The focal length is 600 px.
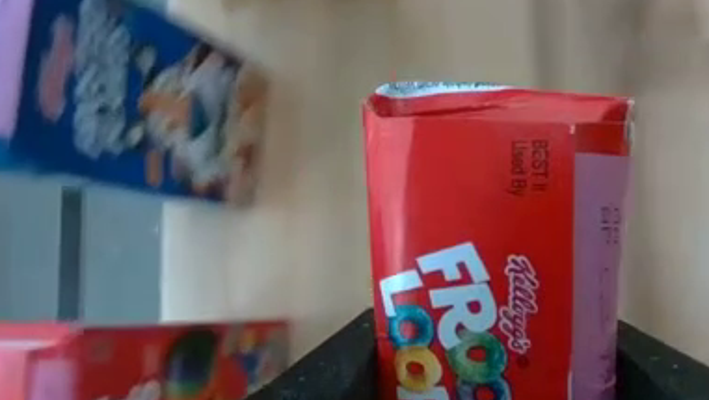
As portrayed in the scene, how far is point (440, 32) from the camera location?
10.72 inches

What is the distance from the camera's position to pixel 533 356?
0.077 metres

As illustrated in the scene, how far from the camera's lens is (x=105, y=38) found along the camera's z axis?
0.227m

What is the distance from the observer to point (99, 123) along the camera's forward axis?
227 mm

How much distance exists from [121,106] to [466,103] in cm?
18.2

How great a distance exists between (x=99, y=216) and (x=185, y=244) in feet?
4.456

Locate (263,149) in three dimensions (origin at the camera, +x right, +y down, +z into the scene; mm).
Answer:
(-43, -24, 306)

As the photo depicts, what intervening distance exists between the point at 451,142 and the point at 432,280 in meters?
0.019

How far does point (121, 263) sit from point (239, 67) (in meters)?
1.337

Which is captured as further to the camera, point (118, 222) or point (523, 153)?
point (118, 222)

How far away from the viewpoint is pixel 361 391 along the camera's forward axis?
7.7 cm

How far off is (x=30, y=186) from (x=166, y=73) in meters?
1.631

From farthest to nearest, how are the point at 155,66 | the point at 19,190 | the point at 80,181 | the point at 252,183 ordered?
1. the point at 19,190
2. the point at 252,183
3. the point at 155,66
4. the point at 80,181

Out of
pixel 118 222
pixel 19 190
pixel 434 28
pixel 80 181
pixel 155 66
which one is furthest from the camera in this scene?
pixel 19 190

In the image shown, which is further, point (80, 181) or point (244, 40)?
point (244, 40)

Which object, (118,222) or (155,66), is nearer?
(155,66)

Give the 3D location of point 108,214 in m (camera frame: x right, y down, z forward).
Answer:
(-0.591, 0.039, 1.553)

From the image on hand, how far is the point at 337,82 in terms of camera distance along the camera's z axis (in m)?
0.293

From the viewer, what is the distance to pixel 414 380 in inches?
3.15

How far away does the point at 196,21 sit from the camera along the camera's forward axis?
1.103ft

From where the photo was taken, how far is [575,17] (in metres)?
0.289

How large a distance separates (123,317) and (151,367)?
1.385 meters

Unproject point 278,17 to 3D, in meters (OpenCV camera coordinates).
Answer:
(-0.037, -0.091, 0.313)
